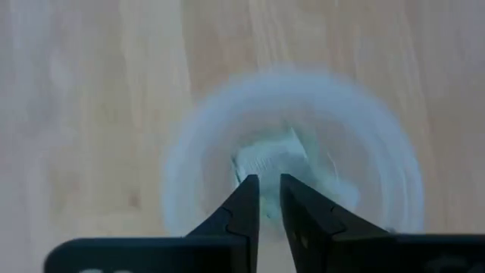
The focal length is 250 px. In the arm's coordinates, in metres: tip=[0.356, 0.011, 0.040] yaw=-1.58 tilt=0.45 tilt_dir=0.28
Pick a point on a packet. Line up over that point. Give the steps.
Packet: at (270, 158)
Going straight down, the gripper lands at: (270, 176)
Gap right in the image: about 0.000 m
Gap up in the image: about 0.011 m
Image right, in the arm's axes = (cos(yaw), sin(yaw)) = (cos(-1.58), sin(-1.58)) = (-0.009, -1.000)
Image up, in the arm's axes = (-sin(yaw), cos(yaw)) = (1.000, -0.009)
Move = gap right * image right + gap up * image up = 0.000 * (-0.009, -1.000) + 0.011 * (1.000, -0.009) = (0.011, 0.000) m
Goal = tip + move = (0.356, 0.011) + (0.011, 0.000) = (0.367, 0.011) m
Distance to move = sqrt(0.011^2 + 0.000^2) = 0.011 m
Lined up before the move (within 0.02 m)? 0.011 < 0.02, so yes
